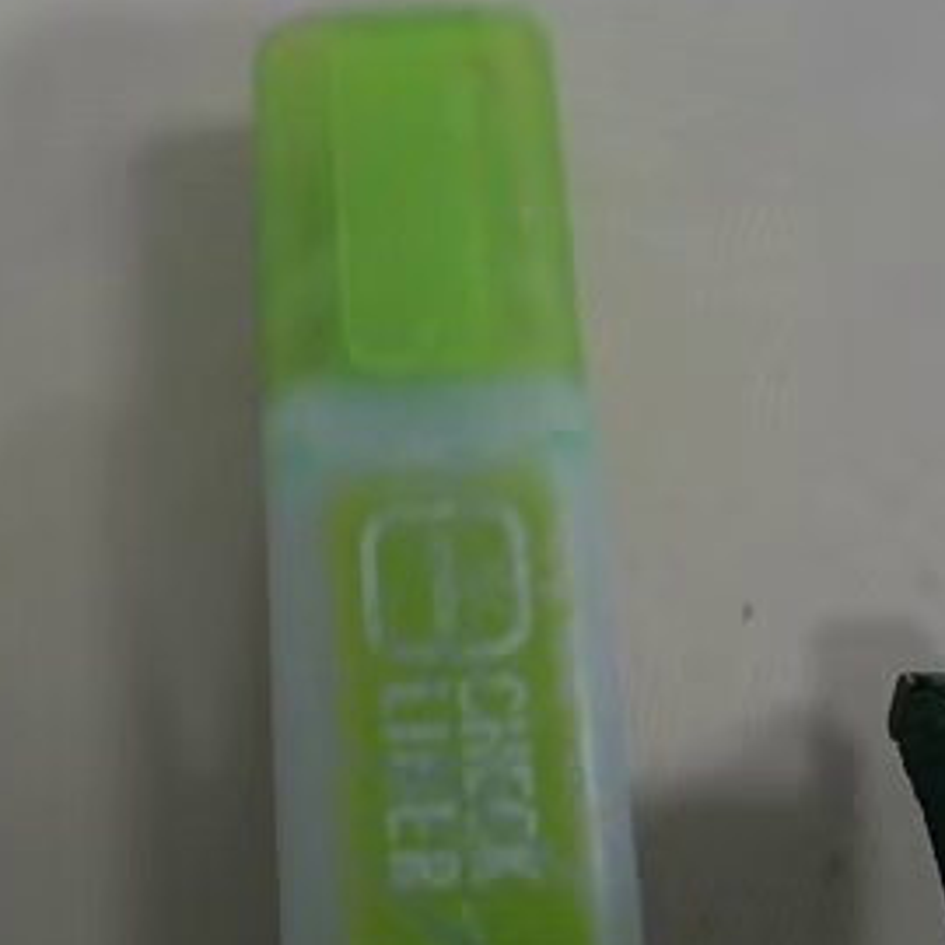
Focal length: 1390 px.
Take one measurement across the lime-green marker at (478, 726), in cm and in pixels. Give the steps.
Physical span ≈ 2.2 cm
Endpoints: (278, 735), (617, 720)
Span in the image = √((617 - 278)² + (735 - 720)²) = 339 px
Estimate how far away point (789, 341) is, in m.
0.12
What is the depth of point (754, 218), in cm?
12.2
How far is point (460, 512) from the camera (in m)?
0.09
